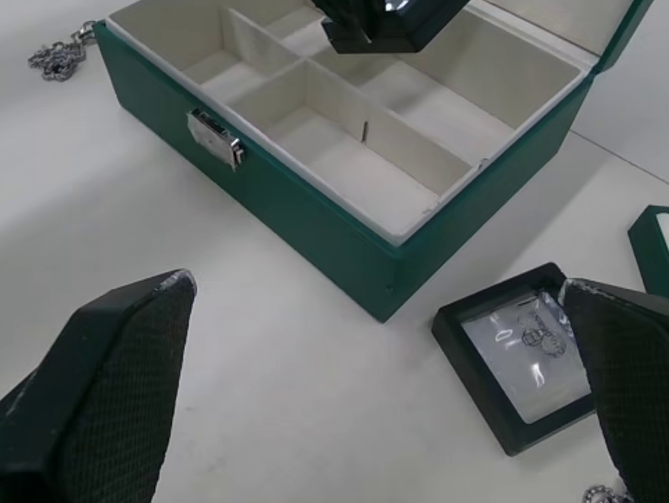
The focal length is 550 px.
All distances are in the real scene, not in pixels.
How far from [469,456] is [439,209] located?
10.4 cm

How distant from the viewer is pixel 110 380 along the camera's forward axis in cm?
6.6

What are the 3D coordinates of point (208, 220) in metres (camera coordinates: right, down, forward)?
(-0.068, -0.017, 0.293)

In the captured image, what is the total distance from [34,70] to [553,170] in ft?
1.116

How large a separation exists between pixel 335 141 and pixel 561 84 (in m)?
0.130

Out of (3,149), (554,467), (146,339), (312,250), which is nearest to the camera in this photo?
(146,339)

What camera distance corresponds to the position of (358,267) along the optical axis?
0.243 metres

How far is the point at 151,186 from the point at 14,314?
0.095 m

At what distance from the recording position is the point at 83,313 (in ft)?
0.246

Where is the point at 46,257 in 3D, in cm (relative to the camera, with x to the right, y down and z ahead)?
(-14.7, 0.3, 27.7)

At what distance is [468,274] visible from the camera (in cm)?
27.7

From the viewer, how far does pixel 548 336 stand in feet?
0.818

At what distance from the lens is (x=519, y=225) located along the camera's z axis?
0.295 meters

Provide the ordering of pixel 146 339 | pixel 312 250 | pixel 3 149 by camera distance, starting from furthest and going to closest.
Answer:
pixel 3 149 > pixel 312 250 > pixel 146 339

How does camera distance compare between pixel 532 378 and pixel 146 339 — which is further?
pixel 532 378

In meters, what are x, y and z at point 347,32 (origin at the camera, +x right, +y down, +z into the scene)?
(0.006, -0.109, 0.269)

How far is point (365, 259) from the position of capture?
234 mm

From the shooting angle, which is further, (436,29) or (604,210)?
(604,210)

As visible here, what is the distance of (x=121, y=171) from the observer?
1.018 ft

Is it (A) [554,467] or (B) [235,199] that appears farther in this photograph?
(B) [235,199]

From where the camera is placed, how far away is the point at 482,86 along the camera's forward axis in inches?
13.01

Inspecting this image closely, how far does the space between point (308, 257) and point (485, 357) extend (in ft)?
0.319

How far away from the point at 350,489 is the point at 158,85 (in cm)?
21.6
